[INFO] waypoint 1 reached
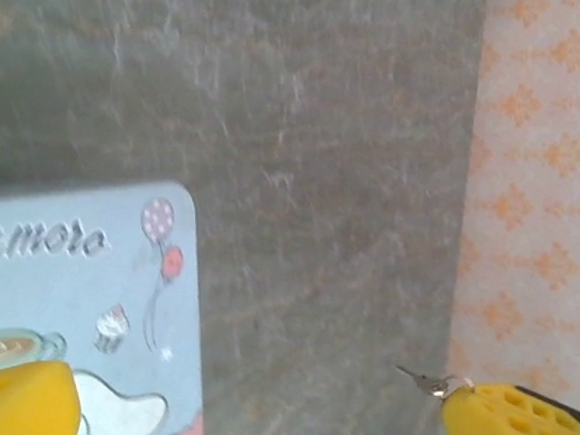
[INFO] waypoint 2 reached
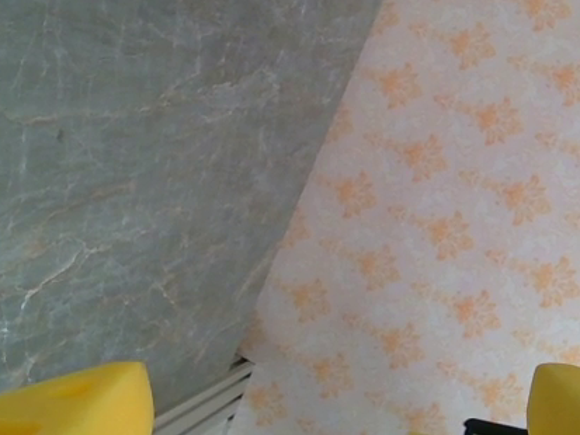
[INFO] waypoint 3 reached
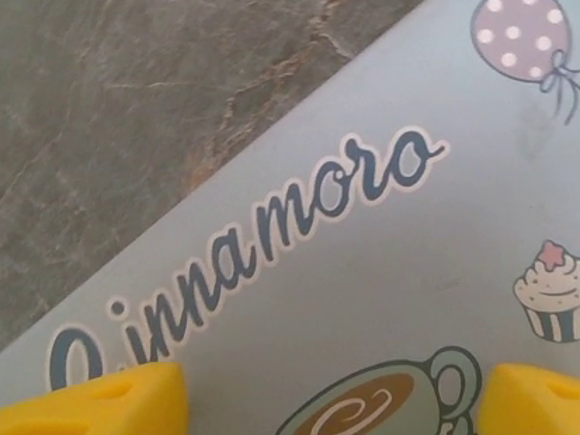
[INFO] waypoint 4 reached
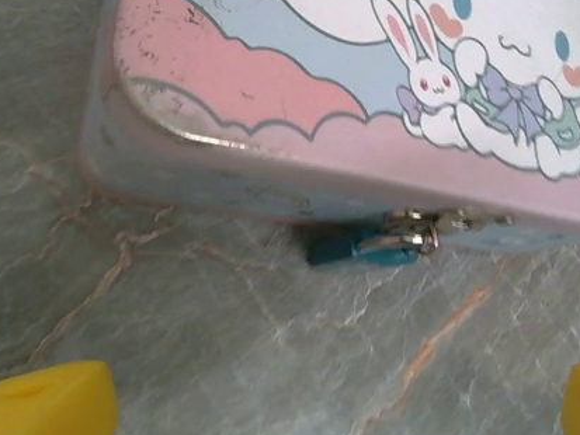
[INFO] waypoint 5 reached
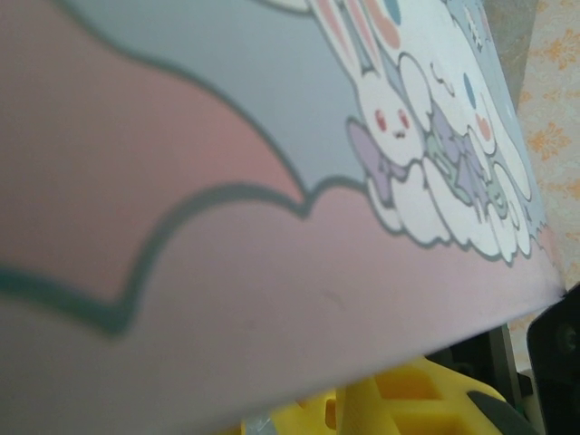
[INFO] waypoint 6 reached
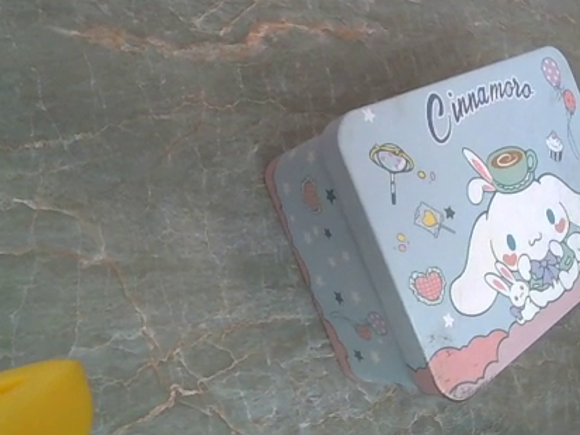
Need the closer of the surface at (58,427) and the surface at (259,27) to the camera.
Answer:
the surface at (58,427)
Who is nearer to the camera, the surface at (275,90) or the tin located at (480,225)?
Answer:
the tin located at (480,225)
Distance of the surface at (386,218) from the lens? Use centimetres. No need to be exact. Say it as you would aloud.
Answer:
twenty-two centimetres
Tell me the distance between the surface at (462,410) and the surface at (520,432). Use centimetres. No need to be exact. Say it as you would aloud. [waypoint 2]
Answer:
forty-nine centimetres
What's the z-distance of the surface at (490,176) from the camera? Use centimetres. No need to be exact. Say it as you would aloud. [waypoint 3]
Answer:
nine centimetres
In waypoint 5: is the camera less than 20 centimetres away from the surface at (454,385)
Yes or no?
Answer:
yes
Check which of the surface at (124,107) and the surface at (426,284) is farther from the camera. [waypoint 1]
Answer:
the surface at (426,284)
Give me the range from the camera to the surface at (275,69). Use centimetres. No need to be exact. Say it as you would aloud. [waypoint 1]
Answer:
thirty-eight centimetres
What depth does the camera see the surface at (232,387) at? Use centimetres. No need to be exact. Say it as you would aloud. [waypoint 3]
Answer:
ten centimetres
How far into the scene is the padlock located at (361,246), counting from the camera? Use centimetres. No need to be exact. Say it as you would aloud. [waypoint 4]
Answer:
sixteen centimetres
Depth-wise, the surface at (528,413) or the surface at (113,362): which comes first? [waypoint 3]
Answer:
the surface at (528,413)
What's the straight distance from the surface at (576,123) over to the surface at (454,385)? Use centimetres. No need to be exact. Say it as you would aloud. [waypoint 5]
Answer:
sixty-five centimetres
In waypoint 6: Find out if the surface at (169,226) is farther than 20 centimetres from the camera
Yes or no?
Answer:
yes
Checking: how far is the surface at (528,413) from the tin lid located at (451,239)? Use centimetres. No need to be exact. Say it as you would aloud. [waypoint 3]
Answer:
three centimetres
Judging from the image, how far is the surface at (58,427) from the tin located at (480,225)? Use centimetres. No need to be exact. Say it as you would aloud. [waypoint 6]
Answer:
twenty centimetres
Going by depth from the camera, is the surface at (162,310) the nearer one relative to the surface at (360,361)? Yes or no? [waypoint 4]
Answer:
yes
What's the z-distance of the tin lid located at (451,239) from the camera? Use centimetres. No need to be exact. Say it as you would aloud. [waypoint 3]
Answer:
nine centimetres
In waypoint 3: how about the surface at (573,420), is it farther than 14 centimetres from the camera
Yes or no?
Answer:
no
